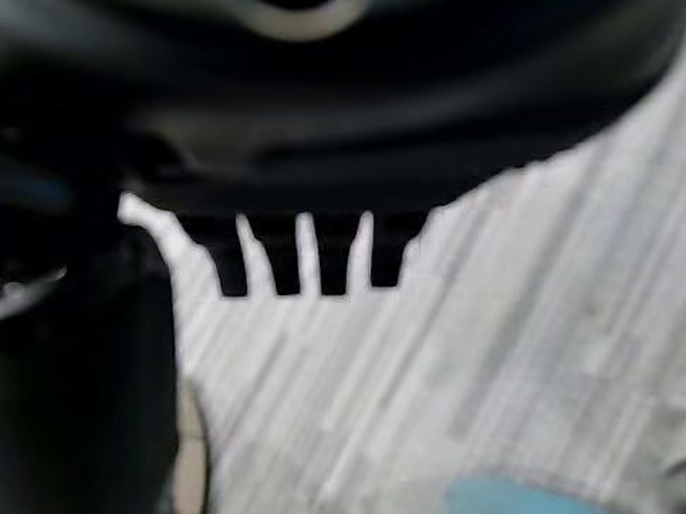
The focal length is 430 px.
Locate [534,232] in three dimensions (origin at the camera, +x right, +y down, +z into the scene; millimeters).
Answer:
(324, -40, 745)

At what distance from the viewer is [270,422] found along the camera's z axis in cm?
89.3

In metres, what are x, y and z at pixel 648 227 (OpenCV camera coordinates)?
(0.445, -0.041, 0.650)

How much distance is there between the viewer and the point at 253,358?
972 mm

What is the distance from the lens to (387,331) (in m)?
0.822

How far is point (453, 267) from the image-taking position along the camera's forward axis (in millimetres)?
794

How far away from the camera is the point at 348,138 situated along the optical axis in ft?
0.203

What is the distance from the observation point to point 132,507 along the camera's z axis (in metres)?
0.076

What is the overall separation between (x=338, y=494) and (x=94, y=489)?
801 millimetres

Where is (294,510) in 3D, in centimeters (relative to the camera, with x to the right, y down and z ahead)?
(-9.4, 49.5, 79.5)

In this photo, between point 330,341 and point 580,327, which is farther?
point 330,341

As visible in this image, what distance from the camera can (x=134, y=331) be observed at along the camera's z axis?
69 millimetres

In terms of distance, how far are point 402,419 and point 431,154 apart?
747 mm

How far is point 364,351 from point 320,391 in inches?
5.12

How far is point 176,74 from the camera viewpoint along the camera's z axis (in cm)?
5.1

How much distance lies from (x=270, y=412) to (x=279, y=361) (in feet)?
0.365

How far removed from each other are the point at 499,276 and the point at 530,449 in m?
0.284

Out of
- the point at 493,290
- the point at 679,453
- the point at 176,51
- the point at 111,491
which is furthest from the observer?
the point at 493,290

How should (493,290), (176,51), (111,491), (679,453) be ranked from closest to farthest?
(176,51) < (111,491) < (679,453) < (493,290)

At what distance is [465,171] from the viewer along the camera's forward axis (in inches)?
2.79

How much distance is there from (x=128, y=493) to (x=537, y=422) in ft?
2.223

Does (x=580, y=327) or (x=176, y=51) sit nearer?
(x=176, y=51)

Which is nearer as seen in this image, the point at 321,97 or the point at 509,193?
the point at 321,97
